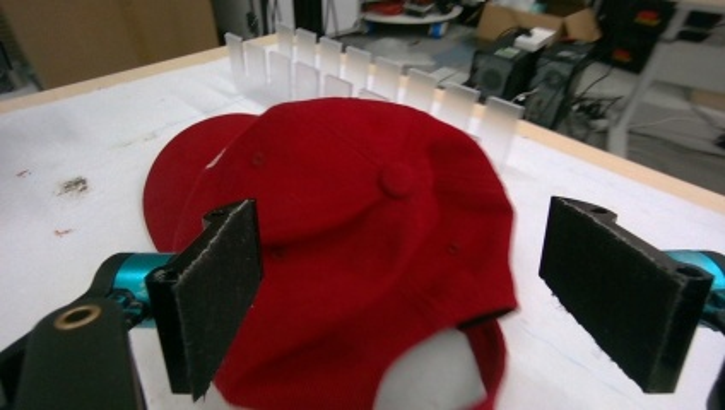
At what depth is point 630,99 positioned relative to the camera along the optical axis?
1511 millimetres

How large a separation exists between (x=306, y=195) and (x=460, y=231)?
0.09 meters

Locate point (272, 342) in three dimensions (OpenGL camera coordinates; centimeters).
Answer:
(-3.6, -5.5, -14.9)

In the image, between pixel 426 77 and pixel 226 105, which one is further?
pixel 226 105

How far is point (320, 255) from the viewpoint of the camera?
0.17 meters

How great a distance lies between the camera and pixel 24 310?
208 millimetres

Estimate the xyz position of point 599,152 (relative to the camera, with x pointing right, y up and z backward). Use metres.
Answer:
(0.252, 0.055, -0.394)

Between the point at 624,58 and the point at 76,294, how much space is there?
2.88 metres

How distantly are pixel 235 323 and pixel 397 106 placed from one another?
6.06 inches

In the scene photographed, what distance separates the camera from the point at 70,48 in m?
1.43

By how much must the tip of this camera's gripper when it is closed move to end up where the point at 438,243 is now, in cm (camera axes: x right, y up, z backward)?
(3.3, -1.5, -9.4)

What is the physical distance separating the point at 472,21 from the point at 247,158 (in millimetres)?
3123

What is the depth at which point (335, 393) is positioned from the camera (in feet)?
0.48

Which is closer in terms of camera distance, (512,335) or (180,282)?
(180,282)

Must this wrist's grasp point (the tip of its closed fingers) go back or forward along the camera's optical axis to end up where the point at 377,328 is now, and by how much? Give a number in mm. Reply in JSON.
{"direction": "forward", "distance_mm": 49}

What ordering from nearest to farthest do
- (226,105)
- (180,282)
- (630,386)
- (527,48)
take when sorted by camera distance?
1. (180,282)
2. (630,386)
3. (226,105)
4. (527,48)

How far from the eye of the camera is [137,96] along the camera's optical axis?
1.357 ft

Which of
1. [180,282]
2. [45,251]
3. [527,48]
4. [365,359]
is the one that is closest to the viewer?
[180,282]

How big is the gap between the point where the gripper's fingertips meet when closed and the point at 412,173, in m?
0.07

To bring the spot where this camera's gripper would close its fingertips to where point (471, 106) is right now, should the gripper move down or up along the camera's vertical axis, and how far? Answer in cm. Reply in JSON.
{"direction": "up", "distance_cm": 8.4}

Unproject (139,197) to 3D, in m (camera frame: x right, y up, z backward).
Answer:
(-0.171, 0.005, -0.284)

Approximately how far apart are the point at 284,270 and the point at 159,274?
0.11m

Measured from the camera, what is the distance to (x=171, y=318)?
2.39 inches

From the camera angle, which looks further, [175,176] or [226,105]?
[226,105]

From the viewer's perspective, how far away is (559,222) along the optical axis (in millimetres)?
95

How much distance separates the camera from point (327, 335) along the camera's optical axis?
6.01 inches

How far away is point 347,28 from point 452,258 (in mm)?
2436
